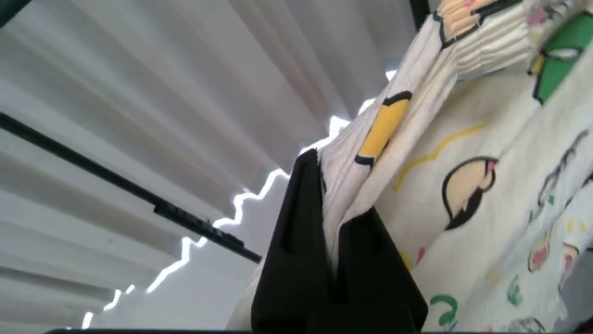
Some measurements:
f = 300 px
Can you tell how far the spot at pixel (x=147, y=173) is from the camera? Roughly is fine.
1.12 metres
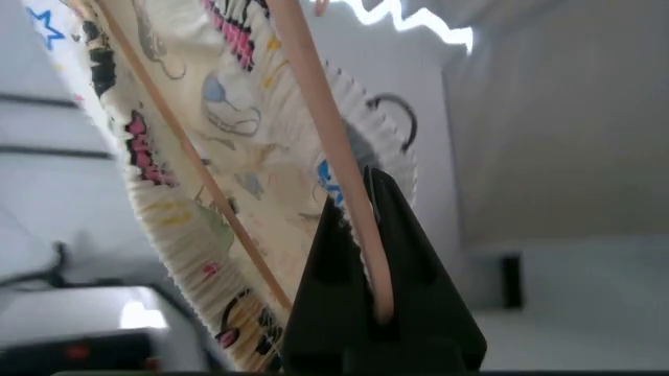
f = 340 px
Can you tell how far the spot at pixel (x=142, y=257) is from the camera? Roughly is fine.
0.96 metres
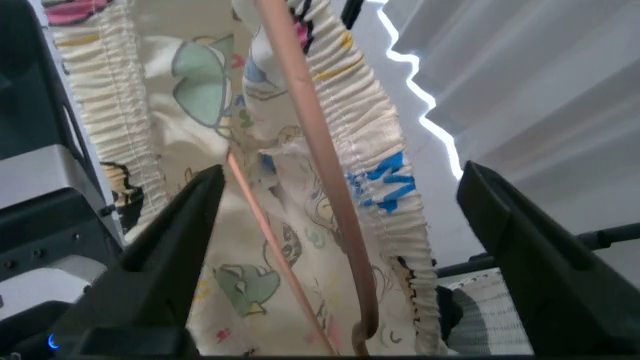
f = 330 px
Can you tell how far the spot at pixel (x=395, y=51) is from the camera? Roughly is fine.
1.42 metres
